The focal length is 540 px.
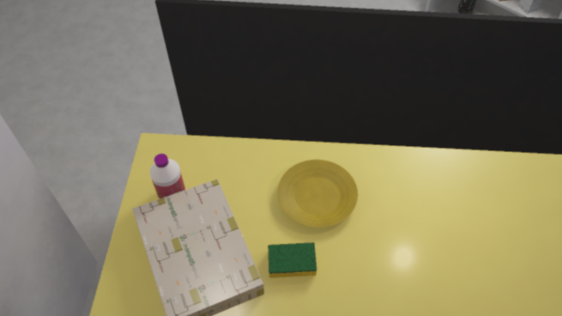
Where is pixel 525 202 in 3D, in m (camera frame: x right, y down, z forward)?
(0.598, 0.108, 1.284)

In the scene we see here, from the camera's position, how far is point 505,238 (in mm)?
1227

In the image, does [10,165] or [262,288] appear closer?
[262,288]

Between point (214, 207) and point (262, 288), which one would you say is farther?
point (214, 207)

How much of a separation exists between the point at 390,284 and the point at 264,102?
863 mm

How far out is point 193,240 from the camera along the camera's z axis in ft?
3.848

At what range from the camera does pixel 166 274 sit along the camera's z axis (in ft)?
3.696

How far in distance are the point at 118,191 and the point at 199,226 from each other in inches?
48.53

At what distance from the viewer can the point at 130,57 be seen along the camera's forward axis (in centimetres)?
279.3

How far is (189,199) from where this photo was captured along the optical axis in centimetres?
123.4

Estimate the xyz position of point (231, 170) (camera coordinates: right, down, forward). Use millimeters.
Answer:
(-124, 31, 1347)

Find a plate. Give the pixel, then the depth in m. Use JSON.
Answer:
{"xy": [317, 193], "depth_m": 1.300}

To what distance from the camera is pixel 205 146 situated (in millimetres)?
1392

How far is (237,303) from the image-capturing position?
44.56 inches

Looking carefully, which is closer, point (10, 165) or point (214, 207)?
point (214, 207)

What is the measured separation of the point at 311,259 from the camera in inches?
46.04

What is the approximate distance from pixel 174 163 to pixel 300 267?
366 mm

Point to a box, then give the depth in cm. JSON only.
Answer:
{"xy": [197, 254], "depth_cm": 115.2}

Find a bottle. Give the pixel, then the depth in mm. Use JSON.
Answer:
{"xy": [166, 176], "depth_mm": 1201}

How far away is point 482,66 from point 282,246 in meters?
0.890

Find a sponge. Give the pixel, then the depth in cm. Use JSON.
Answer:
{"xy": [292, 259], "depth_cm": 117.0}
